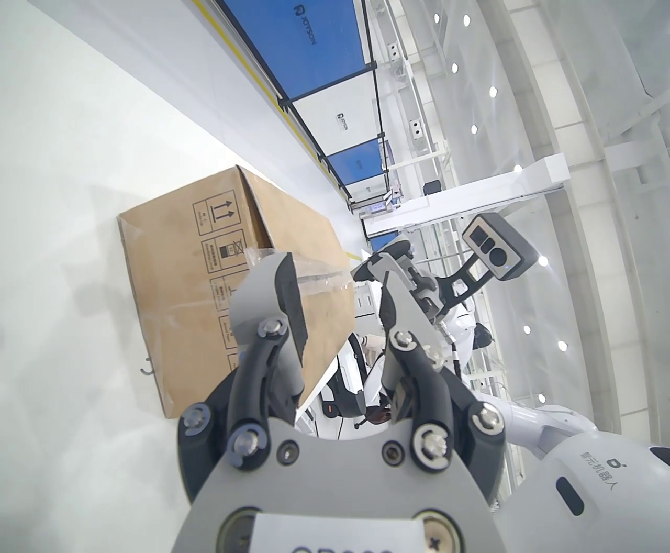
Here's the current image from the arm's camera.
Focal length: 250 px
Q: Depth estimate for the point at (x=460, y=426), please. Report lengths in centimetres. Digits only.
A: 6.9
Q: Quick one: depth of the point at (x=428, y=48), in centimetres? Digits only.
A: 500.1
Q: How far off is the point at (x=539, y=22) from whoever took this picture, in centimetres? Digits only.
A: 336.0
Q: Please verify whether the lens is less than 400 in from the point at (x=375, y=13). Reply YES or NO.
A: YES
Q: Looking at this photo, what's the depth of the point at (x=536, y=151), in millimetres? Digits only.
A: 3980
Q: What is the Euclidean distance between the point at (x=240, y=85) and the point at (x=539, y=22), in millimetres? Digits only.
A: 4793
